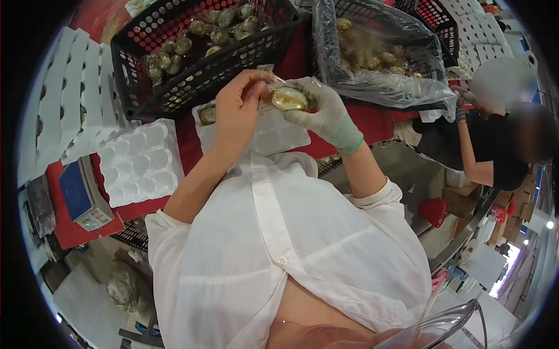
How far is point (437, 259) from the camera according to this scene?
100.5cm

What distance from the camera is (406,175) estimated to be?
1605 mm

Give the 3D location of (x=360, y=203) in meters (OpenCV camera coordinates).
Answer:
(0.139, 0.054, 0.356)

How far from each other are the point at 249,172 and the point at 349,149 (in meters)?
0.170

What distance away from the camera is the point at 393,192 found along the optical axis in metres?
0.332

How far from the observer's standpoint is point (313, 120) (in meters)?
0.250

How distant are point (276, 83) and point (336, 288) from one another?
0.269m

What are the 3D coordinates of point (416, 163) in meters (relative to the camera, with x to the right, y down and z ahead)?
(1.317, -0.156, 1.590)

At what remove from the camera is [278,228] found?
0.650 feet

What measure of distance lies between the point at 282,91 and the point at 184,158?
0.465 m

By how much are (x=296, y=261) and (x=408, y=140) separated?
2.641 feet

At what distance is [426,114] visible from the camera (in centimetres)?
61.0

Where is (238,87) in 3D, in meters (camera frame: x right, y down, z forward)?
(-0.072, -0.117, 0.206)

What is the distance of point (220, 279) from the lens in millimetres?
160

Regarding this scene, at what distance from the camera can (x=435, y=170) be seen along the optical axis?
5.753ft

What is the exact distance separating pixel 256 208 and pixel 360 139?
0.623 ft

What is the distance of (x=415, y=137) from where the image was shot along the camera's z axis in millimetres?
688
